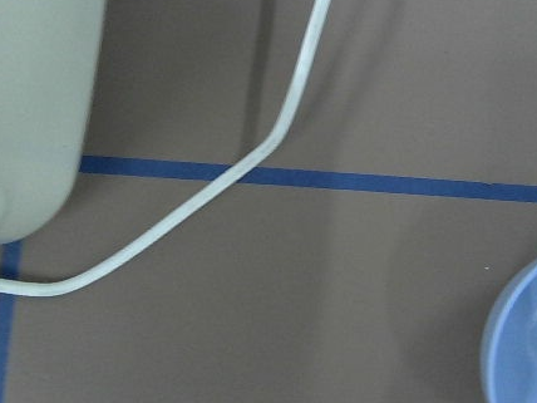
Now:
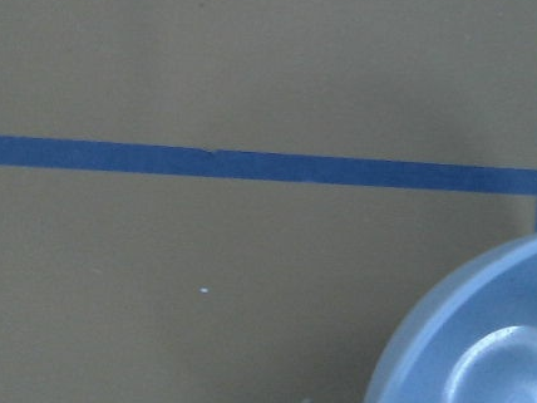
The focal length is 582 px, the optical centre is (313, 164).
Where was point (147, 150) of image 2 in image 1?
[456, 178]
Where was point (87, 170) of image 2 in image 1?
[424, 192]
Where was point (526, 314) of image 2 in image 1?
out of view
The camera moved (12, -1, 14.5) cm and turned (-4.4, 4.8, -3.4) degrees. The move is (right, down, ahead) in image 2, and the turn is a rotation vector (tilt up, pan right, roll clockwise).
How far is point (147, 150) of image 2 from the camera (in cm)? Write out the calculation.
Match in image 1: (456, 178)
Lens distortion: small
Corrected for the turn = (456, 178) rotated by (4.4, -4.8, 3.4) degrees = (406, 140)
Disparity in x = 406 − 147 = 259 px
Pixels from centre = 406 − 313 = 93 px
Depth = (focal length × move right − pixels from centre × move ahead) / disparity = (582 × 12 − 93 × 14.5) / 259 = (6984 − 1348.5) / 259 = 5635.5 / 259 = 21.8 cm
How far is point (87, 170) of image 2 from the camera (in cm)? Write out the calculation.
Match in image 1: (424, 192)
Lens distortion: small
Corrected for the turn = (424, 192) rotated by (4.4, -4.8, 3.4) degrees = (374, 152)
Disparity in x = 374 − 87 = 287 px
Pixels from centre = 374 − 313 = 61 px
Depth = (focal length × move right − pixels from centre × move ahead) / disparity = (582 × 12 − 61 × 14.5) / 287 = (6984 − 884.5) / 287 = 6099.5 / 287 = 21.3 cm
